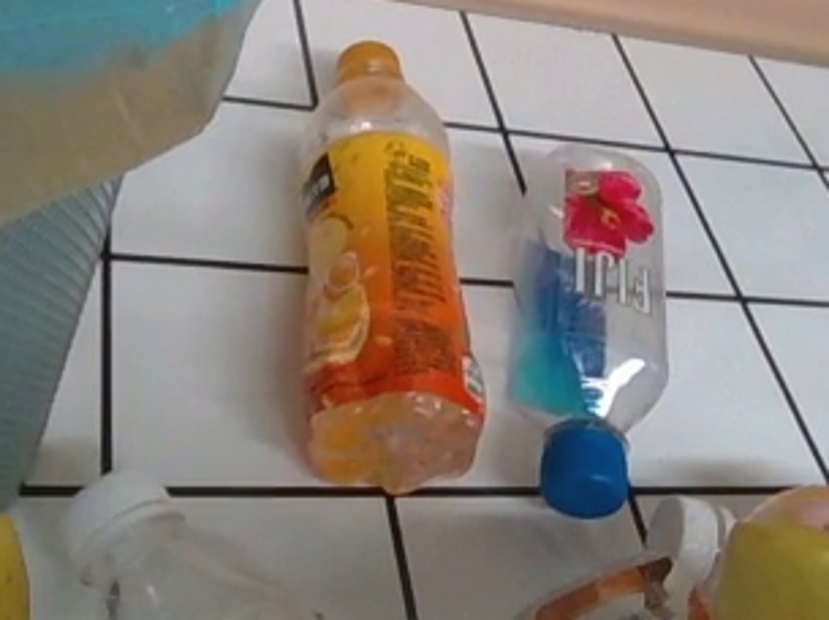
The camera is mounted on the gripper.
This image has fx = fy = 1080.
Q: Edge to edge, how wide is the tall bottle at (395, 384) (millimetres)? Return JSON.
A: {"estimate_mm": 53}
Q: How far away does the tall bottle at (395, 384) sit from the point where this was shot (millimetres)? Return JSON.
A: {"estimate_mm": 346}
